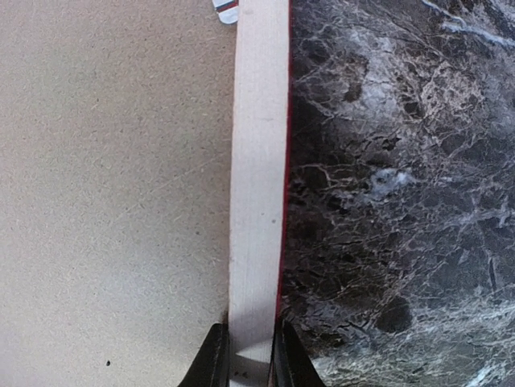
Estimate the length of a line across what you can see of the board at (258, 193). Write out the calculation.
True size ≈ 1.5 cm
Edges: (231, 192), (284, 194)
Size in the image = √((284 - 231)² + (194 - 192)²) = 53 px
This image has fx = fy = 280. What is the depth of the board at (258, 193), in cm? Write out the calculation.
Depth = focal length · true size / size in the image = 280 · 1.5 / 53 = 7.9 cm
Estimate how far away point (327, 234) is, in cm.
9.5
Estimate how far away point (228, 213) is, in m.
0.094
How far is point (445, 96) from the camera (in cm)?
8.1
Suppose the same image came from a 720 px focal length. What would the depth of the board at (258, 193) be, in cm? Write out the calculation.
Depth = focal length · true size / size in the image = 720 · 1.5 / 53 = 20.4 cm
